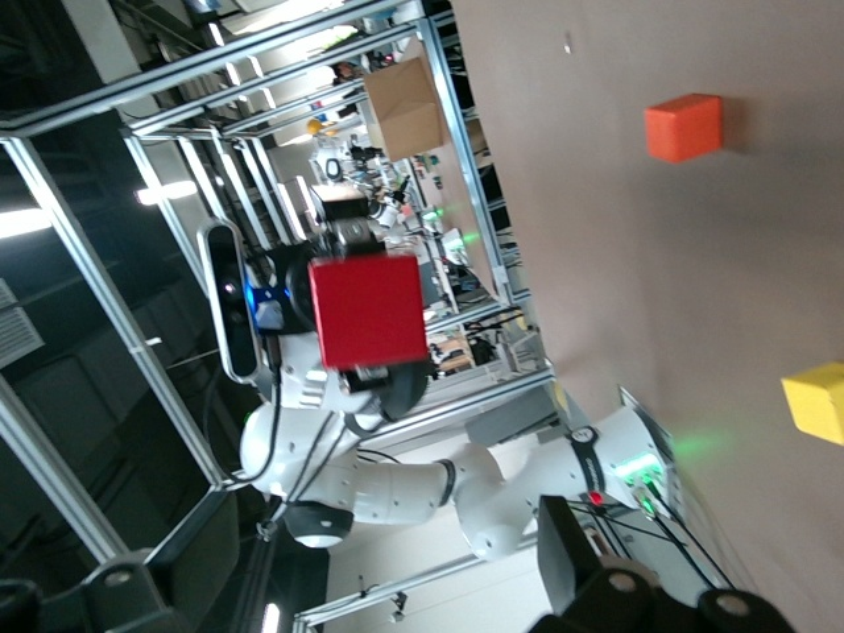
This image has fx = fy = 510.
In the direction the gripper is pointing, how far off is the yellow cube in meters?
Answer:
About 0.25 m along the axis.
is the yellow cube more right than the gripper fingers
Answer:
Yes.
